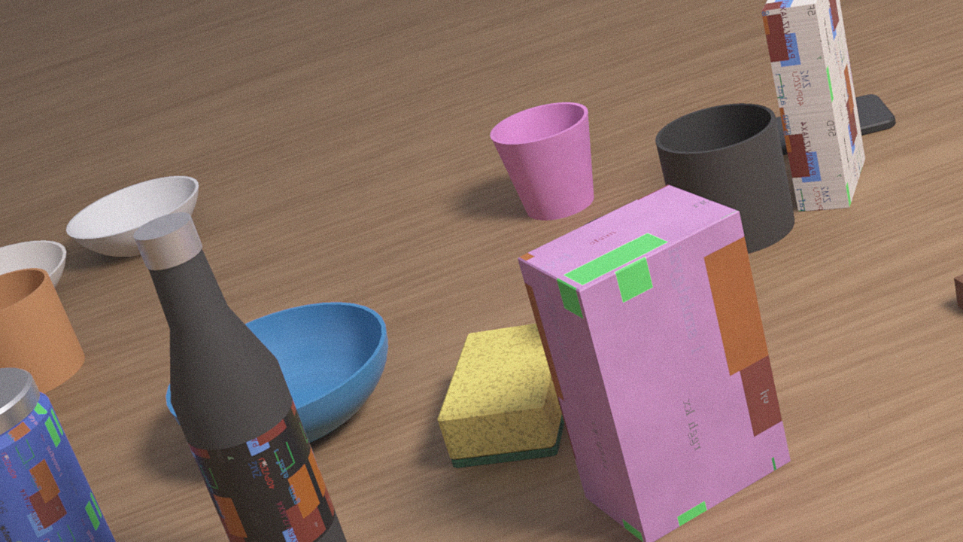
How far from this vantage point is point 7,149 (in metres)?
1.84

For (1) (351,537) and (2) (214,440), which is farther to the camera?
(1) (351,537)

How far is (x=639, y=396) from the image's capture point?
0.71 meters

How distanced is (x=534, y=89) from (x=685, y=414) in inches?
31.19

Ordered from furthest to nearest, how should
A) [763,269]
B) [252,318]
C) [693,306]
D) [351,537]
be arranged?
[252,318]
[763,269]
[351,537]
[693,306]

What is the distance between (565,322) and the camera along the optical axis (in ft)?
2.33

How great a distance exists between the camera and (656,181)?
117.0 centimetres

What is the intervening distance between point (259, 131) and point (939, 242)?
2.890 feet

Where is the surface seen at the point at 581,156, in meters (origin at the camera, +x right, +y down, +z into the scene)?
(0.082, -0.094, 1.137)

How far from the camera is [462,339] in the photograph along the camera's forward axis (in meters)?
1.01

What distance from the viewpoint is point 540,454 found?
84.2 cm

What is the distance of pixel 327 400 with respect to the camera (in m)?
0.89

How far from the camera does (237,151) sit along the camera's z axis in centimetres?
155.8

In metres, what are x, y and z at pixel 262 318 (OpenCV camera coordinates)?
(-0.160, 0.035, 1.016)

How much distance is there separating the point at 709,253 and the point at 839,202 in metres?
0.36

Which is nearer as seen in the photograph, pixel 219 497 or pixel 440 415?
pixel 219 497

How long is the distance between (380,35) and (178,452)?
98.5cm
